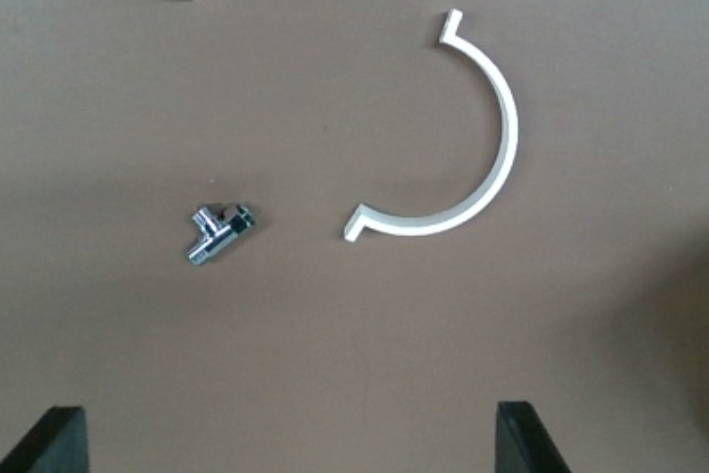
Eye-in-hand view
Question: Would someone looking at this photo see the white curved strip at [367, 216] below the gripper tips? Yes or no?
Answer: No.

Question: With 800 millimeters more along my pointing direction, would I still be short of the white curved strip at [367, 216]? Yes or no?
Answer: No.

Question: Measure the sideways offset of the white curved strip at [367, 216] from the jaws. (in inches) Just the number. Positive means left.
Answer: -1.2

